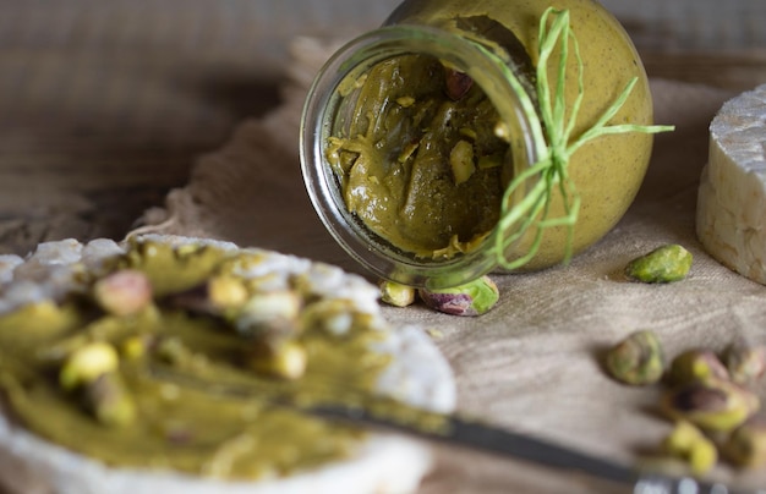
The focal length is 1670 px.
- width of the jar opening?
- ~6.4 centimeters
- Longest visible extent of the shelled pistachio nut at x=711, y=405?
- ~2.1 centimeters
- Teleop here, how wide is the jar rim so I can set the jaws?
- ~6.1 centimeters
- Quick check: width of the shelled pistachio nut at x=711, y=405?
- ~1.0 centimeters
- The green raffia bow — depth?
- ~38.8 centimeters
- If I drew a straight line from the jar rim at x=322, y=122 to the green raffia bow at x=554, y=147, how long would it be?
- ~6.3 centimeters
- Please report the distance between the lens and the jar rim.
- ~41.7 centimeters
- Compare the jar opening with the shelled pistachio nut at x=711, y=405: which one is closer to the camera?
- the shelled pistachio nut
